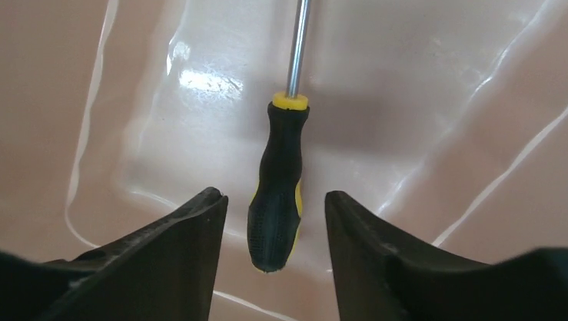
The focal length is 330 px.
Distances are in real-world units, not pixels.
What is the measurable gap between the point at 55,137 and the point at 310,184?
0.528 ft

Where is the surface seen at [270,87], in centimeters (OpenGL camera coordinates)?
(-0.8, 4.0, -17.9)

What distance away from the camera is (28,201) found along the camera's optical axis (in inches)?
8.40

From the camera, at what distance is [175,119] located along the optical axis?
19.5 centimetres

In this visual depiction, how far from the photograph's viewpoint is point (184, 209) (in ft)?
0.369

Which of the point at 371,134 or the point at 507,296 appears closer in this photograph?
the point at 507,296

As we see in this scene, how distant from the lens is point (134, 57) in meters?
0.177

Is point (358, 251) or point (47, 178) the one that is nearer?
point (358, 251)

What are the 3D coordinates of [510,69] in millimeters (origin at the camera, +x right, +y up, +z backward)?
(111, 45, -162)

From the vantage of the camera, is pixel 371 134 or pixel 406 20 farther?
pixel 371 134

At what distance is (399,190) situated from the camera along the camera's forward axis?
20.2cm

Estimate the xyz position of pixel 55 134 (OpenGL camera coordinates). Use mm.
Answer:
(-141, 17, -202)

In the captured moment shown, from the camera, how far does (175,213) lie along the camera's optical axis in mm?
108

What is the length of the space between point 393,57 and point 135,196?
0.181m

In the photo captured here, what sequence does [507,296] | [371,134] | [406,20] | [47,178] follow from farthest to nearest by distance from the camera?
1. [47,178]
2. [371,134]
3. [406,20]
4. [507,296]

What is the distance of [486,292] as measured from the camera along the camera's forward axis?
4.4 centimetres

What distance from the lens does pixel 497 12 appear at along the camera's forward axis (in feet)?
0.499

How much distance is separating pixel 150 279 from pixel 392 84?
5.78 inches

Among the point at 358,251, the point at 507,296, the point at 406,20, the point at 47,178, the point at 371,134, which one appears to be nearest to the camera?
the point at 507,296

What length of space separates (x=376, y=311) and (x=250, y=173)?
13.7 cm

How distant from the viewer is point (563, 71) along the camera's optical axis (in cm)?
14.6

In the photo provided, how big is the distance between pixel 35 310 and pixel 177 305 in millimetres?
50
